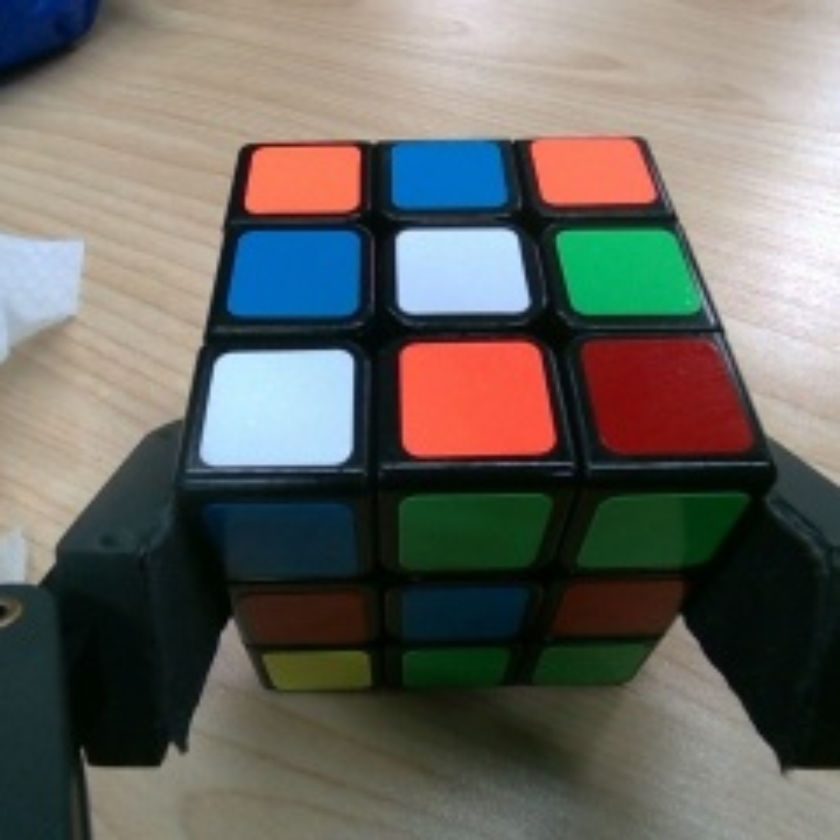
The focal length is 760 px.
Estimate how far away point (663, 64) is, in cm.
22.6
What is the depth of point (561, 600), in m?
0.080
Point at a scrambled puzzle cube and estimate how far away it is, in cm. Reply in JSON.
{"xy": [477, 470], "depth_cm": 6.4}
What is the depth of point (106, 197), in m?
0.189
